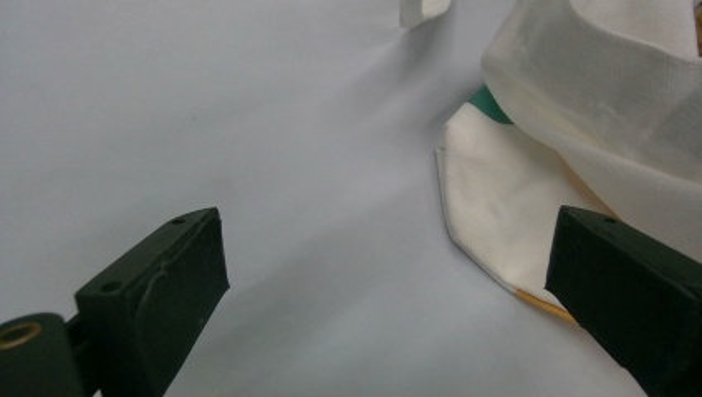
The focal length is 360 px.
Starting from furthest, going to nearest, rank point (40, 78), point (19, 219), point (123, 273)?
point (40, 78), point (19, 219), point (123, 273)

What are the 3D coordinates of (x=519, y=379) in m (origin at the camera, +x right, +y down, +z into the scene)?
(0.064, 0.069, 0.136)

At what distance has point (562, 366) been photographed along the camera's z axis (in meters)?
0.139

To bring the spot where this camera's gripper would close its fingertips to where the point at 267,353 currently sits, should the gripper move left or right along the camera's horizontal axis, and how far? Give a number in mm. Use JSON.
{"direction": "left", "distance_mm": 39}

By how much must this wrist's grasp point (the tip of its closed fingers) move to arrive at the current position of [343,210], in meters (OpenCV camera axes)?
(-0.013, -0.002, 0.038)

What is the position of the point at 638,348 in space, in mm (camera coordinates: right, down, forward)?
(55, 28, 68)

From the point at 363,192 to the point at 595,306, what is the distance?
3.76 inches

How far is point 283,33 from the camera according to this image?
0.606 feet

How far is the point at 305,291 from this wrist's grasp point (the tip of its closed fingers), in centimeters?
4.5

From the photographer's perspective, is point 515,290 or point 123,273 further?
point 515,290

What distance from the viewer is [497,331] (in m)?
0.141

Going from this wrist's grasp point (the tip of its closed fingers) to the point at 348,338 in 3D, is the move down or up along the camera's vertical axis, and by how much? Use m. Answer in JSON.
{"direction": "down", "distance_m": 0.044}

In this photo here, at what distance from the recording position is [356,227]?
0.491 ft

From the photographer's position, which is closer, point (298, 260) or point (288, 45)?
point (298, 260)

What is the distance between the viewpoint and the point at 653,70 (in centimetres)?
10.3

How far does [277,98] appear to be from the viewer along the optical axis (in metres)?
0.169

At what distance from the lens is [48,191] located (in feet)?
0.449

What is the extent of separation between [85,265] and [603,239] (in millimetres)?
160

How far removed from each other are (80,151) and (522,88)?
0.181 m

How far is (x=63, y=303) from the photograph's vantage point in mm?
124

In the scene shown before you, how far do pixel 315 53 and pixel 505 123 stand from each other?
100 millimetres

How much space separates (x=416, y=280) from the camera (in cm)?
14.4

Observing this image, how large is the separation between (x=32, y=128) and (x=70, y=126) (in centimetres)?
1.3

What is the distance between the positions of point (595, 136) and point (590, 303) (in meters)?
0.074

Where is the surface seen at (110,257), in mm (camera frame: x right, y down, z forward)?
(-89, 22, 131)

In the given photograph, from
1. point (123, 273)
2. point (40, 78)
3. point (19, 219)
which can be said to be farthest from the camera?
point (40, 78)

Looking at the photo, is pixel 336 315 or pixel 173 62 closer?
pixel 336 315
